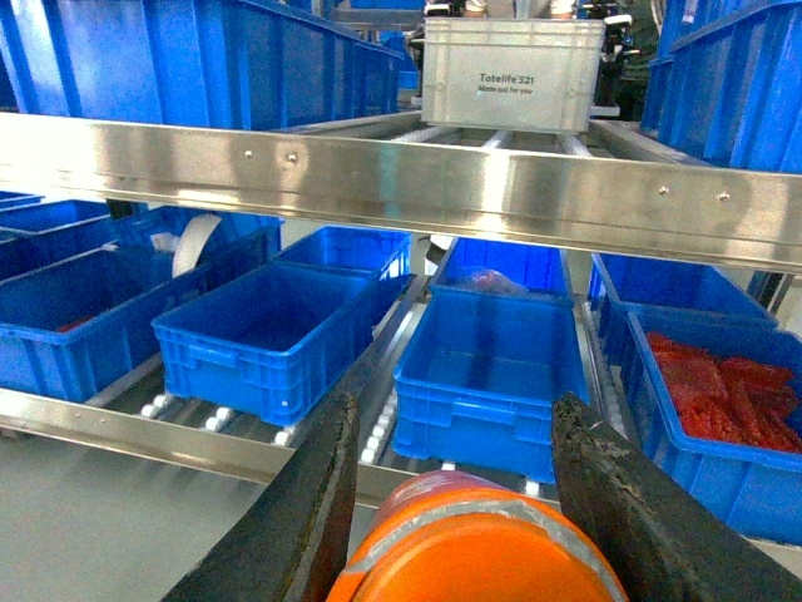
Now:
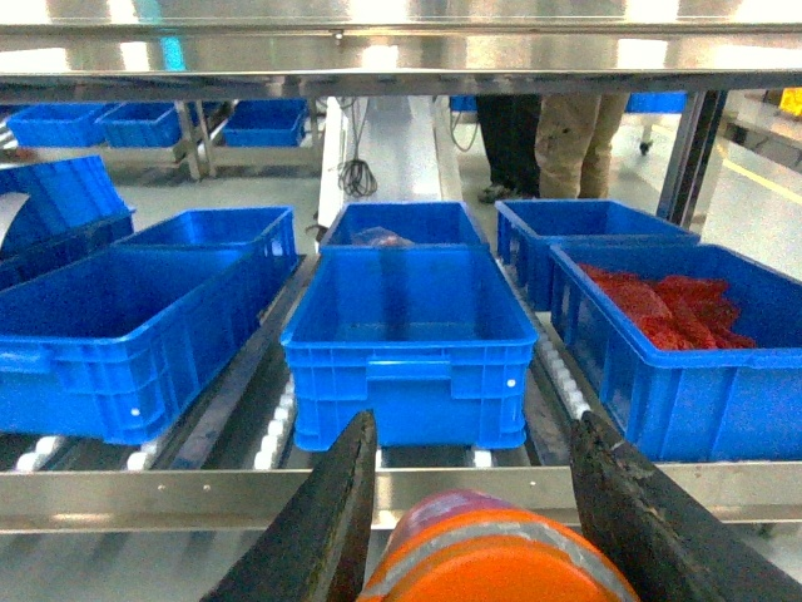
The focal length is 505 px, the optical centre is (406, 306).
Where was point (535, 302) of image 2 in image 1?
[609, 355]
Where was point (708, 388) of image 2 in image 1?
[726, 474]
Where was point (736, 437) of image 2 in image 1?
[748, 516]
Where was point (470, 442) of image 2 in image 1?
[524, 473]
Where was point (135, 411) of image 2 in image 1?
[285, 403]
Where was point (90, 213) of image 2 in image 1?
[254, 226]
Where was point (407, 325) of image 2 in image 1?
[493, 359]
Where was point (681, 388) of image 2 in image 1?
[700, 470]
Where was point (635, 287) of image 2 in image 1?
[700, 362]
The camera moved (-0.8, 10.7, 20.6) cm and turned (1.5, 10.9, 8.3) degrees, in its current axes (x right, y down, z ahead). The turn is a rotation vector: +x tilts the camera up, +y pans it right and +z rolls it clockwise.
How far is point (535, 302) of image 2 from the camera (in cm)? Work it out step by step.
Match in image 1: (609, 355)
Lens distortion: small
With the camera's turn undone = (609, 355) rotated by (-1.5, -10.9, -8.3) degrees = (510, 344)
Disparity in y = 344 − 302 = 42 px
Pixels from centre = 344 − 306 = 38 px
Depth = (focal length × move down − pixels from centre × move ahead) ÷ disparity = (505 × 10.7 − 38 × 20.6) ÷ 42 = (5403.5 − 782.8) ÷ 42 = 4620.7 ÷ 42 = 110.0 cm
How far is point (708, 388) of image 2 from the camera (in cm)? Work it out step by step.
Match in image 1: (726, 474)
Lens distortion: small
With the camera's turn undone = (726, 474) rotated by (-1.5, -10.9, -8.3) degrees = (626, 434)
Disparity in x = 626 − 708 = -82 px
Pixels from centre = 626 − 406 = 220 px
Depth = (focal length × move right − pixels from centre × move ahead) ÷ disparity = (505 × (-0.8) − 220 × 20.6) ÷ (-82) = (-404 − 4532) ÷ (-82) = -4936 ÷ (-82) = 60.2 cm
